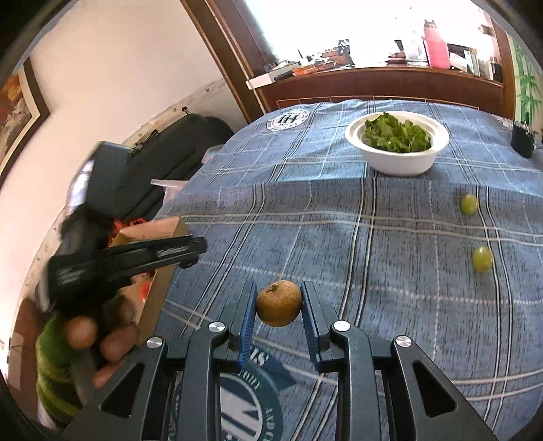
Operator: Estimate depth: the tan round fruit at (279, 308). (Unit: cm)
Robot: 10.2 centimeters.
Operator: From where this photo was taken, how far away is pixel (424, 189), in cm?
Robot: 19.7 centimeters.
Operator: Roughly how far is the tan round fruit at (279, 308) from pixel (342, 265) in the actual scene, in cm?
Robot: 10.8 centimeters.
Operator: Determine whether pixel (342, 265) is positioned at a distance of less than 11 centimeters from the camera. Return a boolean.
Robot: False
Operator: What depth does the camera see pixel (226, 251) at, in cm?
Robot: 26.7 centimeters.
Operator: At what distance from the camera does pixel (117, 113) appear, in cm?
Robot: 88.7 centimeters.
